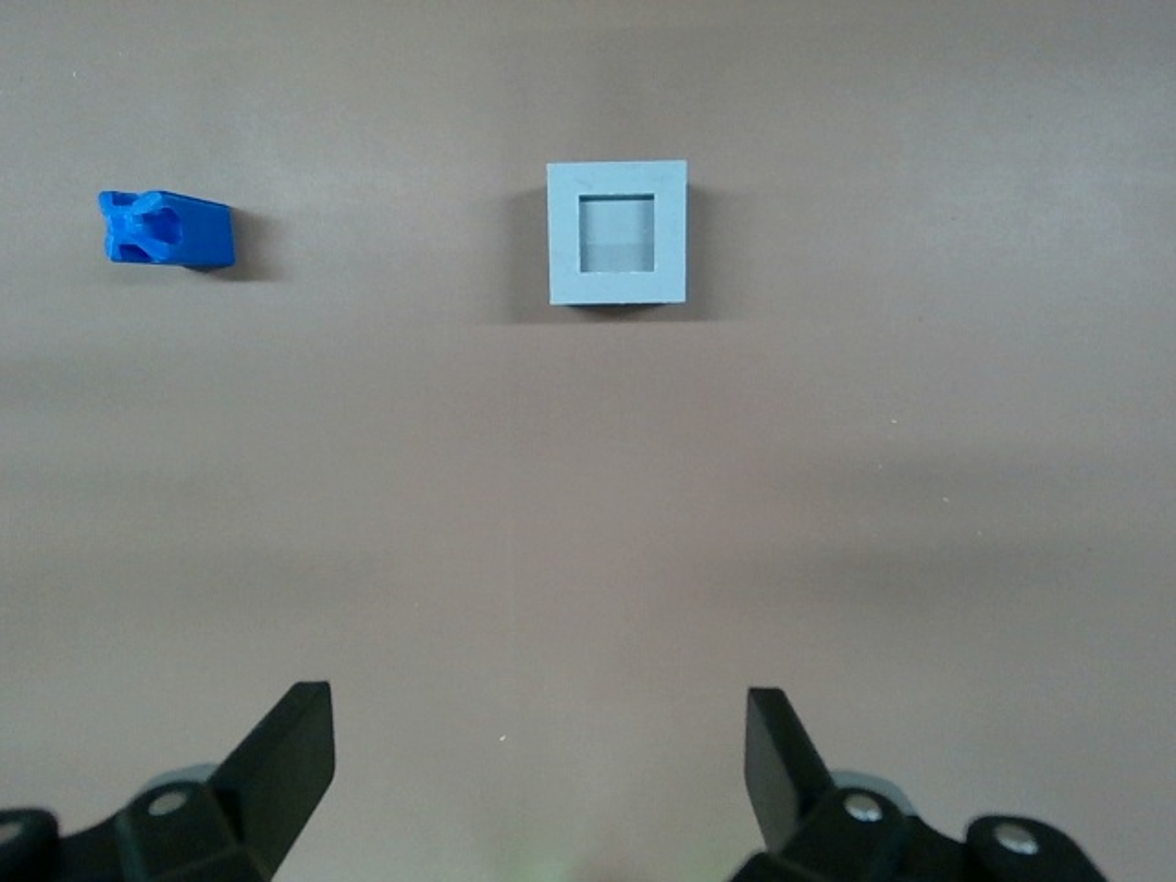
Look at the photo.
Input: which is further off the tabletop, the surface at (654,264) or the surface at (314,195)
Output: The surface at (654,264)
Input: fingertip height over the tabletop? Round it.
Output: About 42 cm
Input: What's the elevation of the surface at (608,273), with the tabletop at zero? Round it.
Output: About 8 cm
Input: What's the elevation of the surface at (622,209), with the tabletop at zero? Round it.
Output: About 7 cm
